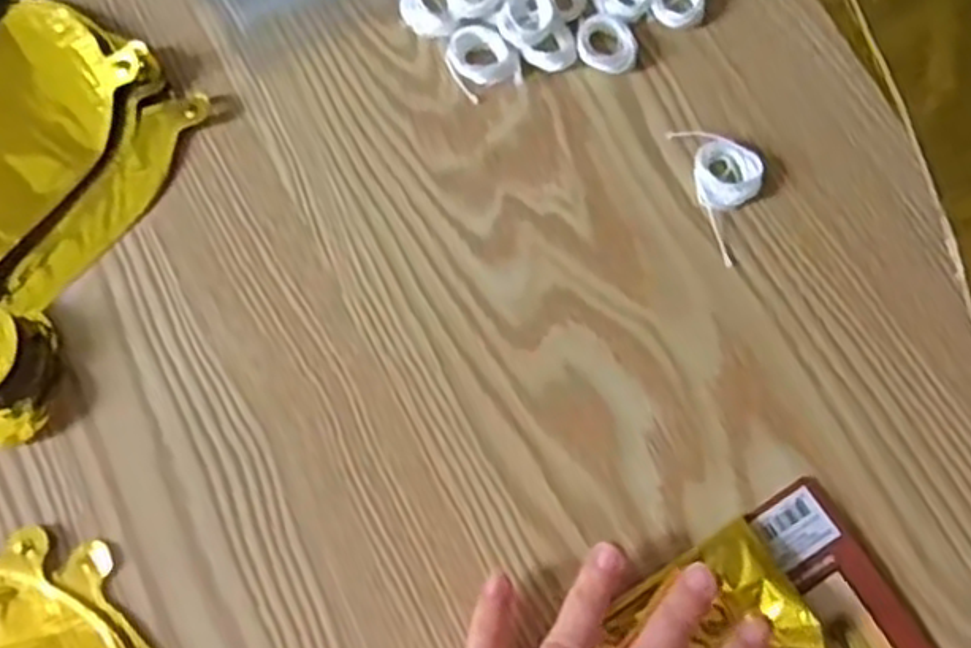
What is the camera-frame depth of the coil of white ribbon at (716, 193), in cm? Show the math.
Edge pixels: (671, 132), (732, 267)
Actual span parallel to the image plane ≈ 6.2 cm
Span in the image = √((732 − 671)² + (267 − 132)²) = 148 px
Focal length ≈ 980 px
Distance from the camera = focal length × actual span ÷ span in the image = 980 × 6.2 ÷ 148 = 41.1 cm
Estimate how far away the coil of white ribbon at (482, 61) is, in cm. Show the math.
Edge pixels: (467, 24), (495, 88)
Actual span parallel to the image plane ≈ 3.1 cm
Span in the image = √((495 − 467)² + (88 − 24)²) = 70 px
Distance from the camera = focal length × actual span ÷ span in the image = 980 × 3.1 ÷ 70 = 43.4 cm
